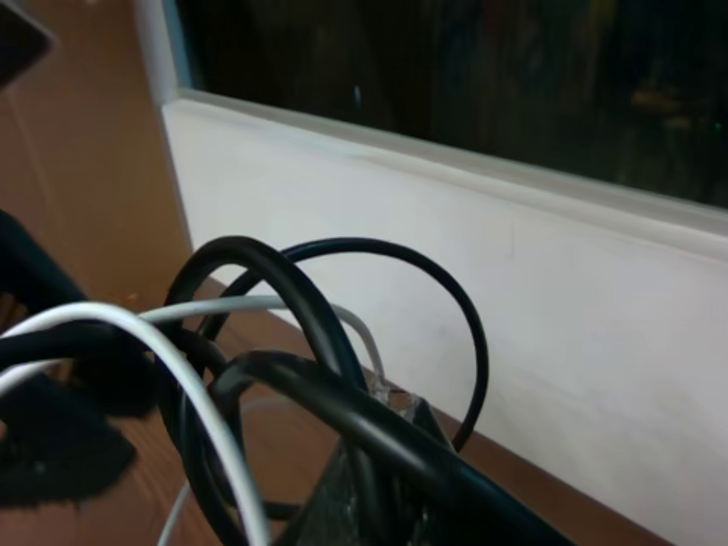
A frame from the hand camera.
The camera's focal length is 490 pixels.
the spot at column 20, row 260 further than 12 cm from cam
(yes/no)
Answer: yes
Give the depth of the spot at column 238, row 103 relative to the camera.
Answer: 81.3 cm
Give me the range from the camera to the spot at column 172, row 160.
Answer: 96.5 cm
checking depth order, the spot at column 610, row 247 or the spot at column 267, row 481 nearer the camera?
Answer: the spot at column 610, row 247
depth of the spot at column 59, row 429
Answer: 11.3 cm
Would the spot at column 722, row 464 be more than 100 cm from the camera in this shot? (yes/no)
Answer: no
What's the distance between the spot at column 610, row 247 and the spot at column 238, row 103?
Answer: 61.9 cm
